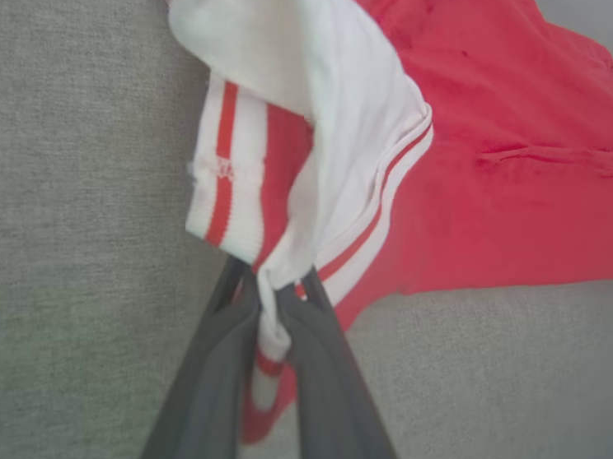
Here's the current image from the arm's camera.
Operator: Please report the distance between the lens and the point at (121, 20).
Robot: That's 18 centimetres.
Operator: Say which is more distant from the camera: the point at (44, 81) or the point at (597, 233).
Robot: The point at (597, 233), it's more distant.
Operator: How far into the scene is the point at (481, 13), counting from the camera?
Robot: It's roughly 31 centimetres from the lens.
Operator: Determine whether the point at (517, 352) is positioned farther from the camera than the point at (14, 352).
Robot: yes
